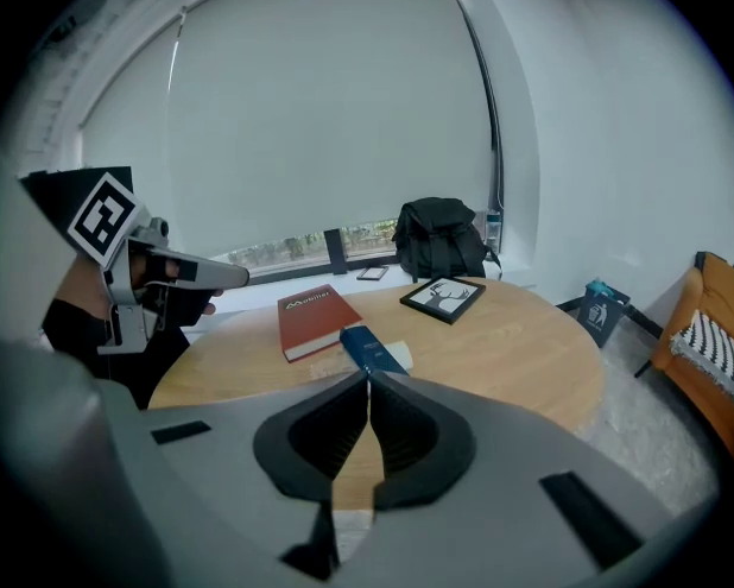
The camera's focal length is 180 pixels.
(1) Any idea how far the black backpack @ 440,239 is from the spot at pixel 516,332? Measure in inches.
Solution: 18.6 in.
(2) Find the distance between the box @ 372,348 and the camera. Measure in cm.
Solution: 25.7 cm.
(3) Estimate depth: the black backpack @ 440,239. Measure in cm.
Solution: 66.2 cm.
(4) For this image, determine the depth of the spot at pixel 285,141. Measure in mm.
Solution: 581 mm.
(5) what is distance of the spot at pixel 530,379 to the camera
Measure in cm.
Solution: 20.3 cm.
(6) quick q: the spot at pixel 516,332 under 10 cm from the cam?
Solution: No.
